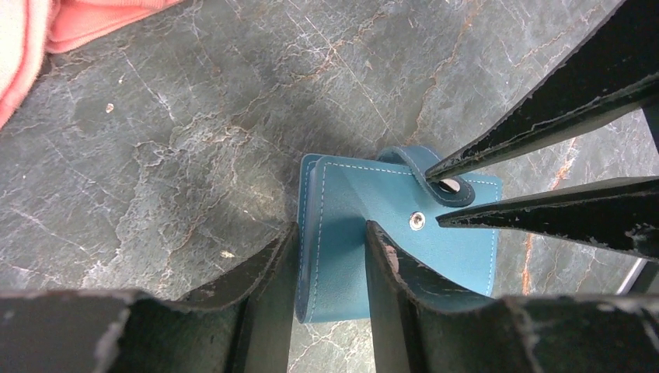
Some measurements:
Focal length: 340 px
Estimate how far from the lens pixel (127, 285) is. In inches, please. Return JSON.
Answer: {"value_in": 5.2}
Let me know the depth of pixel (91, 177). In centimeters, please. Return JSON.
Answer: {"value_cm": 12.7}
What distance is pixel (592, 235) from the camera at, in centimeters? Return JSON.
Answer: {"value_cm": 8.6}
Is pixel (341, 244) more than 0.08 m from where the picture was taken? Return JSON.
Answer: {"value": true}
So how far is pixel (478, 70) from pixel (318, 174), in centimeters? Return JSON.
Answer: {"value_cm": 13.8}
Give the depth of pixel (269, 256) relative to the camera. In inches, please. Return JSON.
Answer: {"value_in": 4.0}
